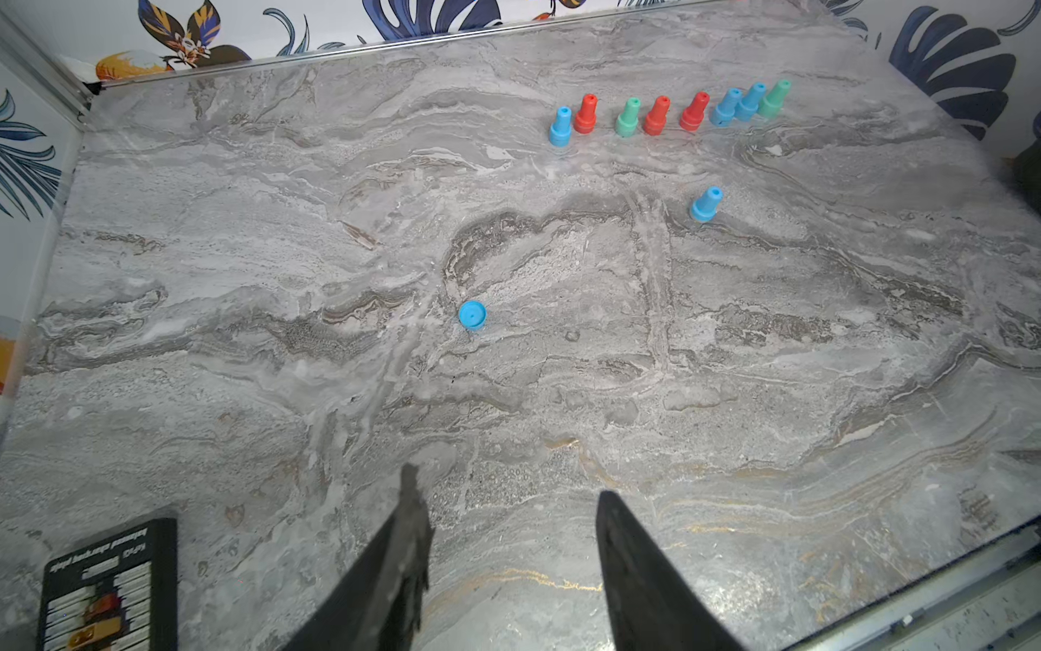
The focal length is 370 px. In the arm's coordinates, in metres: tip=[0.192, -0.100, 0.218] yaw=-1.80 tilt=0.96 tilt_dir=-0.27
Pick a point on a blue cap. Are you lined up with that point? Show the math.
Blue cap: pixel (471, 313)
Where the gripper would land if lowered straight down: (496, 512)
Offset right in the picture ≈ -0.027 m
Offset up in the picture ≈ 0.156 m
Picture right, in the arm's axes = (cos(yaw), sin(yaw)) = (cos(-1.80), sin(-1.80)) = (-0.227, -0.974)
Picture up, in the arm's axes = (-sin(yaw), cos(yaw)) = (0.974, -0.227)
Move = offset right × picture right + offset up × picture up = -0.027 × (-0.227, -0.974) + 0.156 × (0.974, -0.227) = (0.158, -0.009) m
Goal = tip + move = (0.192, -0.100) + (0.158, -0.009) = (0.350, -0.109) m
Length of the move = √(0.158² + (-0.009)²) = 0.158 m
Lined up (within 0.02 m)? 0.158 ≥ 0.02, so no
